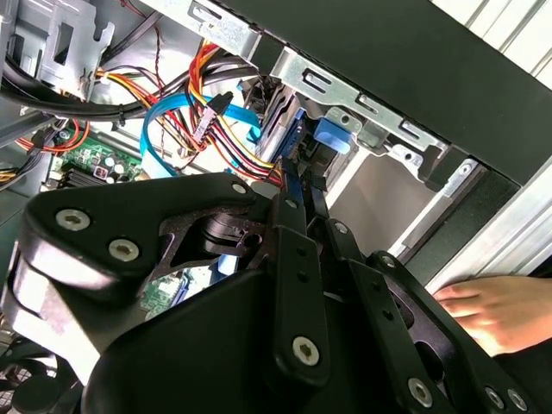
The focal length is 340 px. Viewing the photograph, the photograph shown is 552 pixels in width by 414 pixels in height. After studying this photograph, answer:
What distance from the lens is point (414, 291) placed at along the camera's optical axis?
0.354 ft

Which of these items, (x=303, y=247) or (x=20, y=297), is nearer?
(x=20, y=297)

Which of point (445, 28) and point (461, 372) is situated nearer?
point (461, 372)

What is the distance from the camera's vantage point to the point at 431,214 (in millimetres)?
166

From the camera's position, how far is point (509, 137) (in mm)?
142

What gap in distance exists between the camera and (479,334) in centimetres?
37.8

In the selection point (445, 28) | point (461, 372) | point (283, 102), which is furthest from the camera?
point (283, 102)

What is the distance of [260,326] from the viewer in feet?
0.242

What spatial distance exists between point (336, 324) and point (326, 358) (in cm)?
2.1

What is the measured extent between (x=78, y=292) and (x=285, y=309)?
0.041 m

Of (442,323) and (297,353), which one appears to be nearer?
(297,353)

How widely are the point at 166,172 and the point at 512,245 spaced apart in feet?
1.343

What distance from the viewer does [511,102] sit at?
13.5 cm

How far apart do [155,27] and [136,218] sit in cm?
25.1

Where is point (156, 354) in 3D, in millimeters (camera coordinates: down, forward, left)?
(26, 59, 21)

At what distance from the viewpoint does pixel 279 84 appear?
0.831ft

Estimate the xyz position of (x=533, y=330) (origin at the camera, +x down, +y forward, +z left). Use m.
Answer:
(0.142, 0.381, -0.292)

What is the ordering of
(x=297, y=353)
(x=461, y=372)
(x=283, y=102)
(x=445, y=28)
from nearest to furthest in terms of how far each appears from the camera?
(x=297, y=353) < (x=461, y=372) < (x=445, y=28) < (x=283, y=102)

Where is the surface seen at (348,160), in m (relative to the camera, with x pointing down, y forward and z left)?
(-0.022, 0.168, -0.036)

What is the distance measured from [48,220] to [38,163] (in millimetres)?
311

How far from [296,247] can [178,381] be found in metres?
0.046

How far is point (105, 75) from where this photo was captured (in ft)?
0.761

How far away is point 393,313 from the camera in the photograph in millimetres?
86
